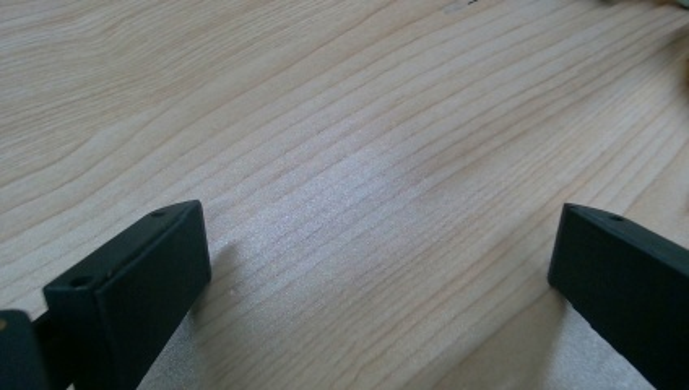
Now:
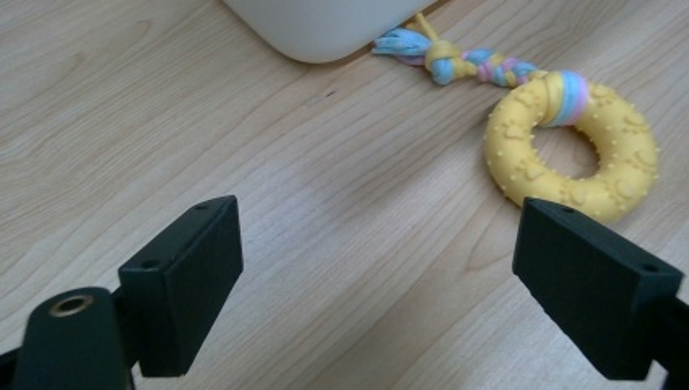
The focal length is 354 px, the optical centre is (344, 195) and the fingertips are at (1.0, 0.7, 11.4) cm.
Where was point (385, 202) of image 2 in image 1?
[559, 122]
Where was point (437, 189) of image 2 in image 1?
[629, 111]
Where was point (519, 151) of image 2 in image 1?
out of view
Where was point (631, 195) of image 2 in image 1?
out of view
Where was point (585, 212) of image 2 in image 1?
out of view
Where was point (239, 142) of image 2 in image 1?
[363, 41]
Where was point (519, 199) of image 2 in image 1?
out of view
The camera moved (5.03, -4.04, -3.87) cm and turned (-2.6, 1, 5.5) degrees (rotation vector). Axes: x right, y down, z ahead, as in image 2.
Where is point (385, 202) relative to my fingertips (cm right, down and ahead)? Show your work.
Same point in image 1: (559, 122)
Lens distortion: small
Corrected for the turn = (559, 122) rotated by (2.6, -1, -5.5) degrees = (544, 86)
Disparity in x = 544 - 385 = 159 px
Pixels from centre = 544 - 344 = 200 px
Depth = (focal length · move right - pixels from centre · move ahead) / disparity = (354 · 5.03 - 200 · (-3.87)) / 159 = (1780.62 - (-774)) / 159 = 2554.62 / 159 = 16.1 cm
Right of the camera = (x - centre x) · depth / focal length = (385 - 344) · 16.1 / 354 = 1.9 cm
Down from the camera = (y - centre y) · depth / focal length = (202 - 195) · 16.1 / 354 = 0.3 cm
Offset = (right, down, depth) - fingertips = (1.9, 0.3, 16.1) - (1.0, 0.7, 11.4) = (0.9, -0.4, 4.7) cm
Between the fingers? no
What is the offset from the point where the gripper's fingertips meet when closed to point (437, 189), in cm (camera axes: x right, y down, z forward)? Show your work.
Same point in image 1: (629, 111)
Lens distortion: small
Corrected for the turn = (629, 111) rotated by (2.6, -1, -5.5) degrees = (613, 68)
Disparity in x = 613 - 437 = 176 px
Pixels from centre = 613 - 344 = 269 px
Depth = (focal length · move right - pixels from centre · move ahead) / disparity = (354 · 5.03 - 269 · (-3.87)) / 176 = (1780.62 - (-1041.03)) / 176 = 2821.65 / 176 = 16.0 cm
Right of the camera = (x - centre x) · depth / focal length = (437 - 344) · 16.0 / 354 = 4.2 cm
Down from the camera = (y - centre y) · depth / focal length = (189 - 195) · 16.0 / 354 = -0.3 cm
Offset = (right, down, depth) - fingertips = (4.2, -0.3, 16.0) - (1.0, 0.7, 11.4) = (3.2, -1.0, 4.6) cm
Between the fingers? no
